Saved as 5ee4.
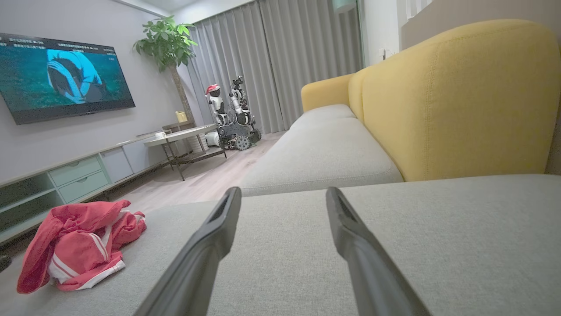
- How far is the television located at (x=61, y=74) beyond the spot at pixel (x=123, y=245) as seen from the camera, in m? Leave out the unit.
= 1.479
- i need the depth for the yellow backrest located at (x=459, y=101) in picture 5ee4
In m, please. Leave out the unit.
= 0.484
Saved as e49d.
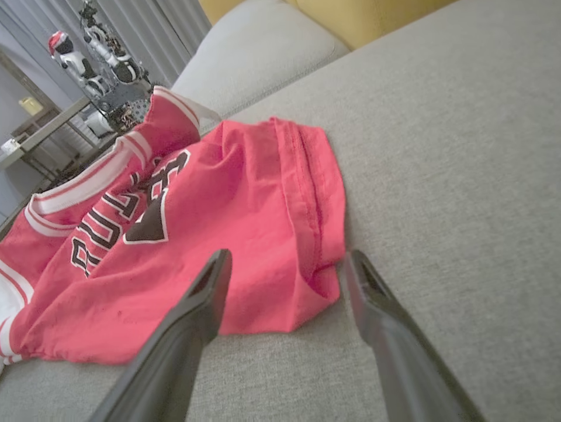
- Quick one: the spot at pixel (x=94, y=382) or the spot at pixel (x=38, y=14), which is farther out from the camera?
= spot at pixel (x=38, y=14)
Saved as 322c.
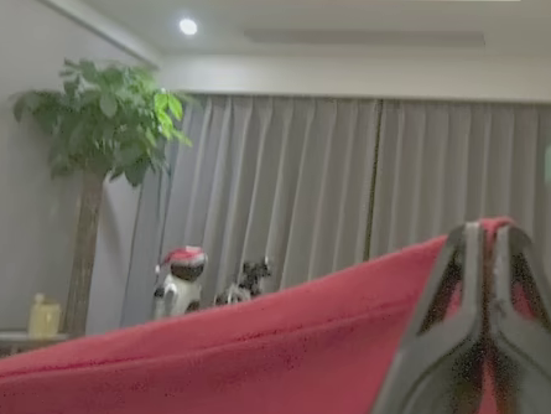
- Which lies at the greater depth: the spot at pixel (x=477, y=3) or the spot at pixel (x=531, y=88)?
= spot at pixel (x=531, y=88)
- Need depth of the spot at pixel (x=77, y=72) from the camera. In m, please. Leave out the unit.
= 3.712
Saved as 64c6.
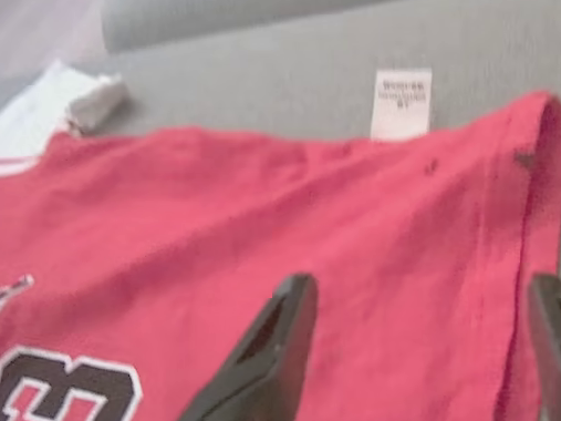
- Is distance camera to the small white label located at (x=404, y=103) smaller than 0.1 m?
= nope
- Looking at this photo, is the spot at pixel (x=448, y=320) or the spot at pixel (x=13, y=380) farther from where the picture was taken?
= spot at pixel (x=13, y=380)
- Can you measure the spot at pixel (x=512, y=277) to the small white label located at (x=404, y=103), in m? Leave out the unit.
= 0.100
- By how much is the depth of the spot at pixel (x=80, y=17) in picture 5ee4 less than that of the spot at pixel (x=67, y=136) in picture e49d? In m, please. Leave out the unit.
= 0.816
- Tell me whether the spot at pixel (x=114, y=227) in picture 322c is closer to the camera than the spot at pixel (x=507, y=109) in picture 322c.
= nope
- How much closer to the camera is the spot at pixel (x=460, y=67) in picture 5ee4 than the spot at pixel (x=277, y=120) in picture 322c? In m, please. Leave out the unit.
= 3.746
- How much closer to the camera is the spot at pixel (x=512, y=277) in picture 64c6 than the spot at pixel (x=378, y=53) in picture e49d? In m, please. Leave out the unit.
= 0.147
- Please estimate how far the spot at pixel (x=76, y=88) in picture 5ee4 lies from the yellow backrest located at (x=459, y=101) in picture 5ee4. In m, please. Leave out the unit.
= 3.004
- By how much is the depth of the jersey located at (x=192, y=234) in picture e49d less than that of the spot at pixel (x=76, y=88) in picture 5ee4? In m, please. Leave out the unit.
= 1.850
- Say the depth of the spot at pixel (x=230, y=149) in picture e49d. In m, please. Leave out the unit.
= 0.220
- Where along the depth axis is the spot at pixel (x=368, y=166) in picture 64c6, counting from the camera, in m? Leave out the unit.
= 0.228
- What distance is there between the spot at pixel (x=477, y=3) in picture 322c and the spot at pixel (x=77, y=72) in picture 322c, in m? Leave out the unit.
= 2.150
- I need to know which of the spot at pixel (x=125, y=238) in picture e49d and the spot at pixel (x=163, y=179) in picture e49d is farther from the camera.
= spot at pixel (x=163, y=179) in picture e49d
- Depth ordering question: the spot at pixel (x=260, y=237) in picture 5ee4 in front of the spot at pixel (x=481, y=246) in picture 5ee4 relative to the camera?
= nope
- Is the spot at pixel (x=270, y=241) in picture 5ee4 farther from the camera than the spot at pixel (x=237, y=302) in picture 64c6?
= yep
